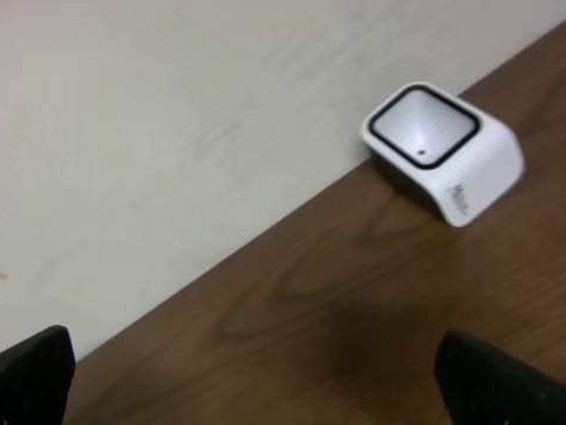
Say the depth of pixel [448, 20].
16.7 inches
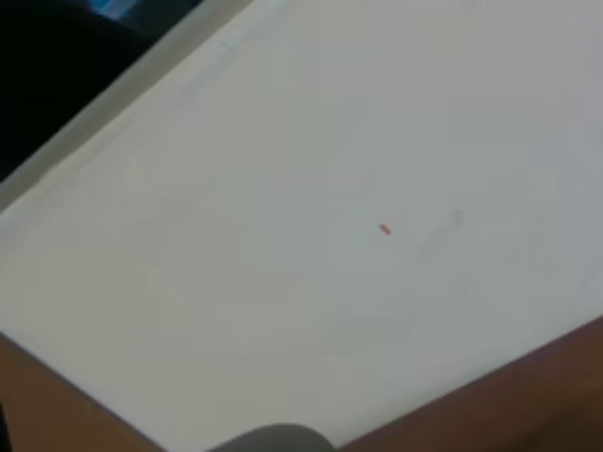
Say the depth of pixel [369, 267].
24.6 inches
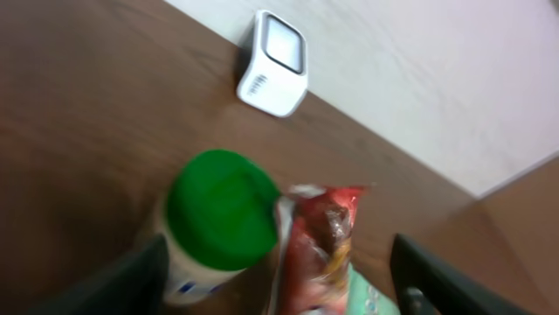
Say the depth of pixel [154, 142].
10.1 inches
